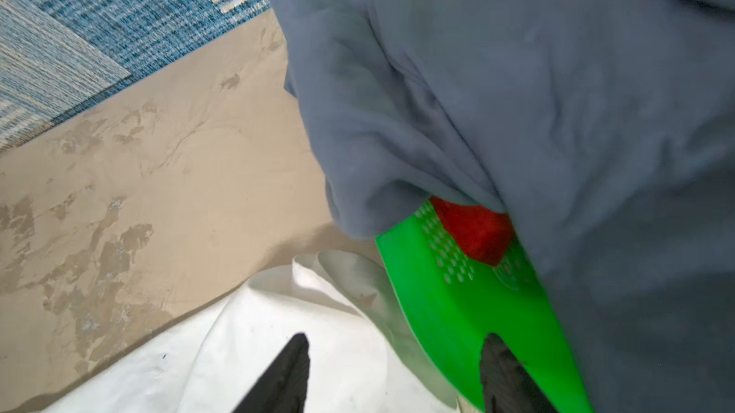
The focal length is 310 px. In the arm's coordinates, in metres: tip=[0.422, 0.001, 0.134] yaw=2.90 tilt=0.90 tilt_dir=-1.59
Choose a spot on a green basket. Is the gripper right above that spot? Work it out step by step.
Green basket: pixel (463, 299)
Spot straight below the gripper: (443, 342)
Error right in the image ≈ 0.020 m
Error up in the image ≈ 0.018 m
Image right, in the arm's axes = (cos(yaw), sin(yaw)) = (cos(2.90), sin(2.90)) = (-0.971, 0.239)
Image up, in the arm's axes = (-sin(yaw), cos(yaw)) = (-0.239, -0.971)
Move = error right · image right + error up · image up = 0.020 · (-0.971, 0.239) + 0.018 · (-0.239, -0.971) = (-0.024, -0.013) m
Target = tip + move = (0.422, 0.001) + (-0.024, -0.013) = (0.398, -0.012) m
Length of the move = √((-0.024)² + (-0.013)²) = 0.027 m
Lined up (within 0.02 m)? 0.027 ≥ 0.02, so no
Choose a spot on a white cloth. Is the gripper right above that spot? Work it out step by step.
White cloth: pixel (152, 408)
Spot straight below the gripper: (443, 342)
Error right in the image ≈ -0.211 m
Error up in the image ≈ -0.041 m
Image right, in the arm's axes = (cos(yaw), sin(yaw)) = (cos(2.90), sin(2.90)) = (-0.971, 0.239)
Image up, in the arm's axes = (-sin(yaw), cos(yaw)) = (-0.239, -0.971)
Move = error right · image right + error up · image up = -0.211 · (-0.971, 0.239) + (-0.041) · (-0.239, -0.971) = (0.215, -0.011) m
Target = tip + move = (0.422, 0.001) + (0.215, -0.011) = (0.637, -0.010) m
Length of the move = √(0.215² + (-0.011)²) = 0.215 m
Lined up (within 0.02 m)? 0.215 ≥ 0.02, so no
